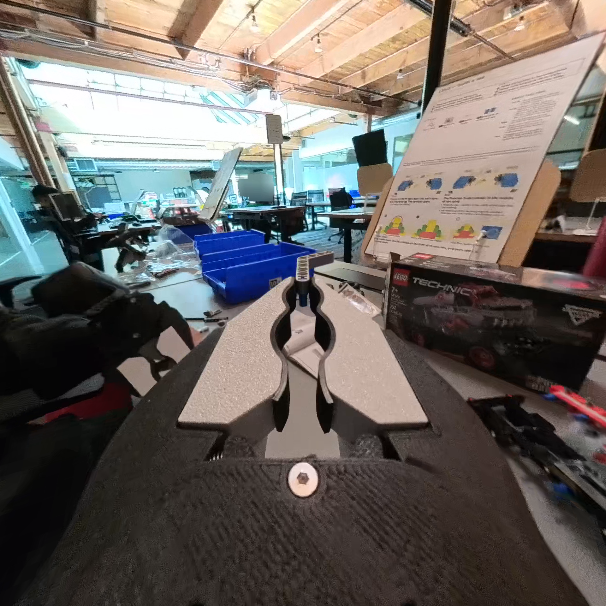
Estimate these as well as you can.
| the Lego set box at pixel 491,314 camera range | 344 mm |
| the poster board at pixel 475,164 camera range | 497 mm |
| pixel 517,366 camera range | 338 mm |
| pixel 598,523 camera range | 186 mm |
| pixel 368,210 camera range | 2357 mm |
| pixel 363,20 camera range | 4129 mm |
